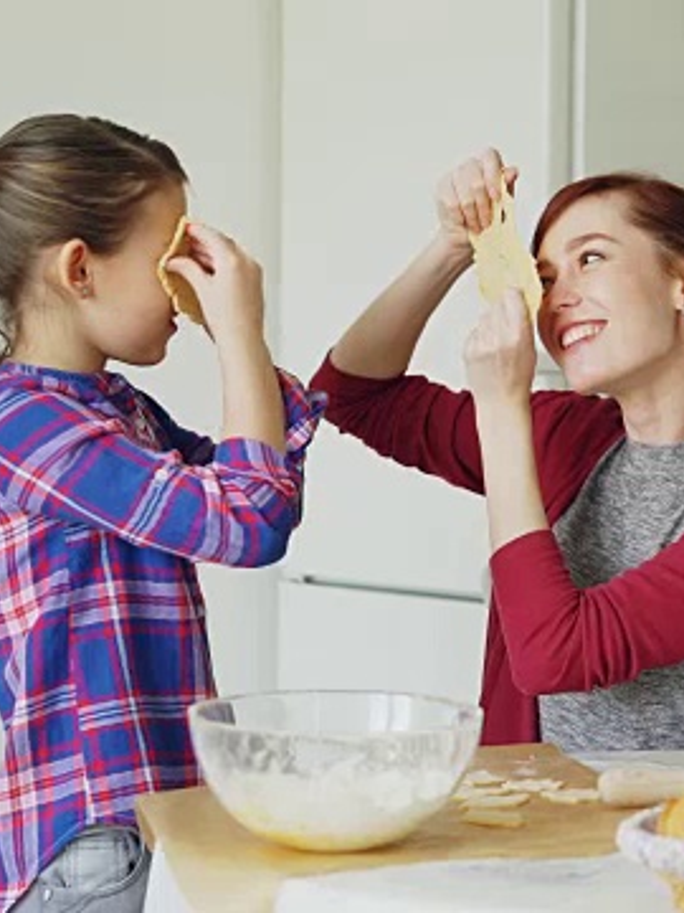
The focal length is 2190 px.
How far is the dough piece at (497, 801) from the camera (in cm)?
168.3
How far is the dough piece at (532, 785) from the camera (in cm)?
175.6
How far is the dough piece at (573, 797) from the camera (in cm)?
171.9
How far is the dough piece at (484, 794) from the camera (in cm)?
172.5
